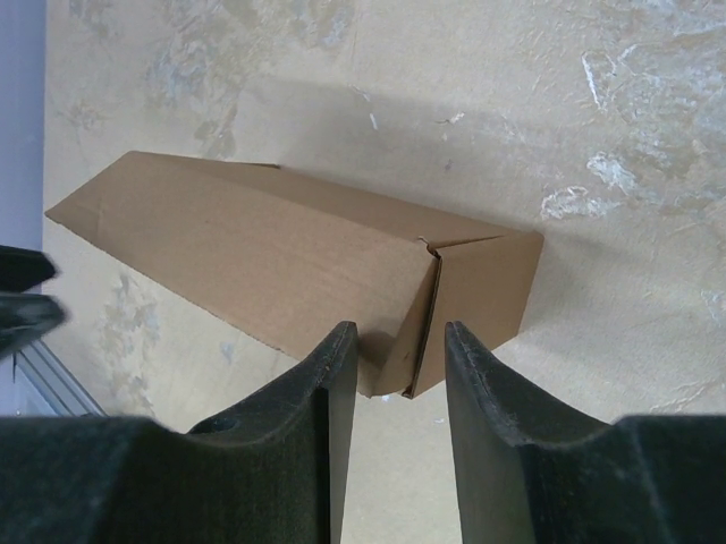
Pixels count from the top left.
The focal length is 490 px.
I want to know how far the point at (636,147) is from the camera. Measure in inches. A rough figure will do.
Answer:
7 inches.
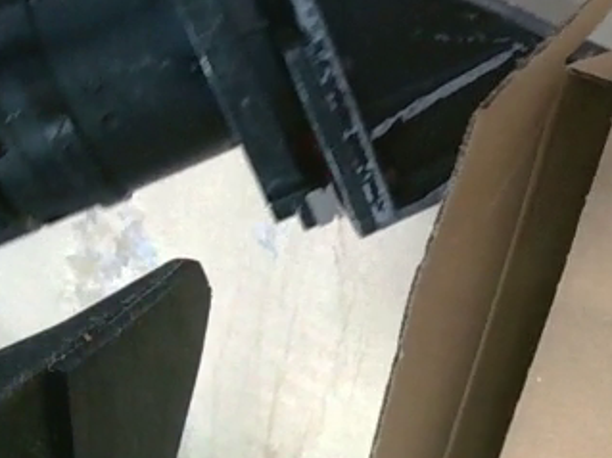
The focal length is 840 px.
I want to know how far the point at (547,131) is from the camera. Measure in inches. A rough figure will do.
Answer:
8 inches.
